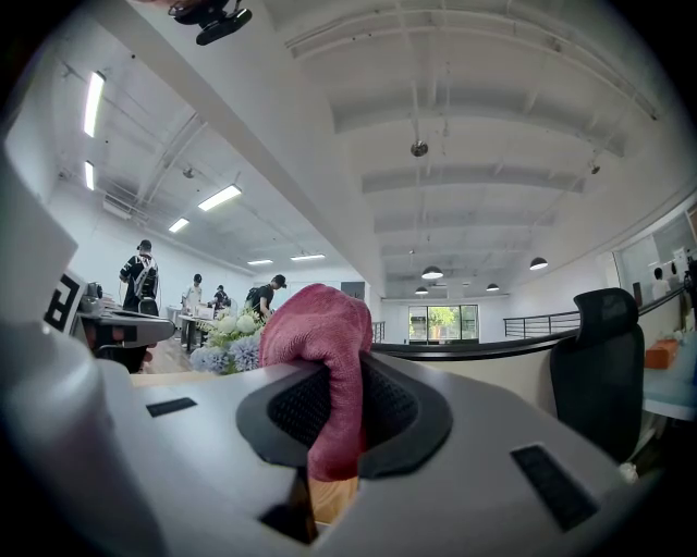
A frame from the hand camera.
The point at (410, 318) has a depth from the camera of twenty feet.
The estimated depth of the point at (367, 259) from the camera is thirteen feet.
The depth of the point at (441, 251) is sixteen feet.
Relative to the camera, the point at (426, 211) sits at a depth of twelve feet.
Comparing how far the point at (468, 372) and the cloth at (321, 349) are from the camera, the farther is the point at (468, 372).
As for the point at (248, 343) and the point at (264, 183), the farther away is the point at (264, 183).
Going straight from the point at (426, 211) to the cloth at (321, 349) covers fourteen feet.
